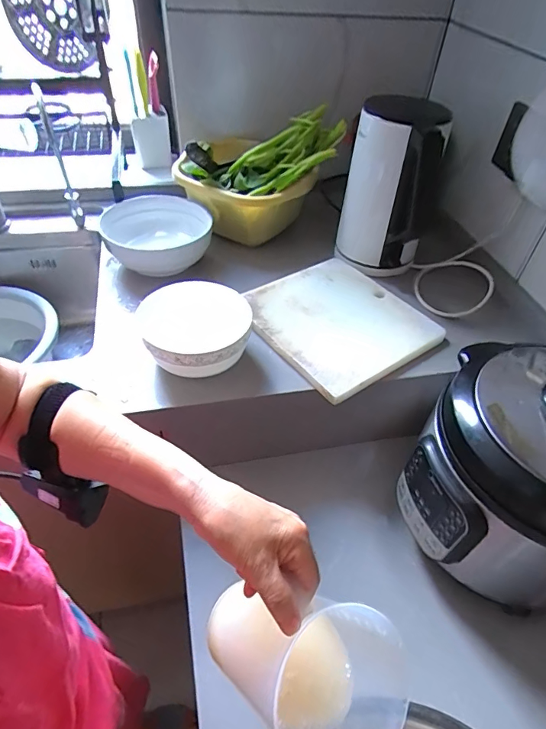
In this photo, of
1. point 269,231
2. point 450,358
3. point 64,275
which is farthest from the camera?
point 64,275

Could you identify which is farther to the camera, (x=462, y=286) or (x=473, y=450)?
(x=462, y=286)

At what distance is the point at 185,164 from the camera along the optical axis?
83.7cm

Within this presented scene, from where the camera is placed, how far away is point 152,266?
730mm

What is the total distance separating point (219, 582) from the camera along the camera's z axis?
53.4 cm

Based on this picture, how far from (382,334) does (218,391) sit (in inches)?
10.20

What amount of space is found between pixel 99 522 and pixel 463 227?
882 millimetres

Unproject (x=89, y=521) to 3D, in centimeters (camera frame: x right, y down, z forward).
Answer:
(-16.6, 14.3, 38.8)

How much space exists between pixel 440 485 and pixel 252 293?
40.4 centimetres

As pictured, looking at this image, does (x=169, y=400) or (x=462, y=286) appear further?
(x=462, y=286)

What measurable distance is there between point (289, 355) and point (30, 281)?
0.637 metres

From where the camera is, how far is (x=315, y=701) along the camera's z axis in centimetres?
33.5

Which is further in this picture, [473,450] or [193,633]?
[193,633]

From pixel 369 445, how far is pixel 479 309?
0.295 m

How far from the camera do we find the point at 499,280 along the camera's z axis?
759mm

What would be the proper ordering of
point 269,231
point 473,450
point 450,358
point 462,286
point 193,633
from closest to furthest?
point 473,450
point 193,633
point 450,358
point 462,286
point 269,231

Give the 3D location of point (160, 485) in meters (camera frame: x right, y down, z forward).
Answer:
(-0.085, 0.092, 0.325)

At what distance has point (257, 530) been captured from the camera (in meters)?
0.294

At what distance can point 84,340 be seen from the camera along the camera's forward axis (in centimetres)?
99.1

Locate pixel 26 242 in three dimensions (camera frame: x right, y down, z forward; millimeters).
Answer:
(-499, -243, 914)

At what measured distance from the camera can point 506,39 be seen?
0.792 m

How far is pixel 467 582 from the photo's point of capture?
50.7cm

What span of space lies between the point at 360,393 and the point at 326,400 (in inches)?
1.94
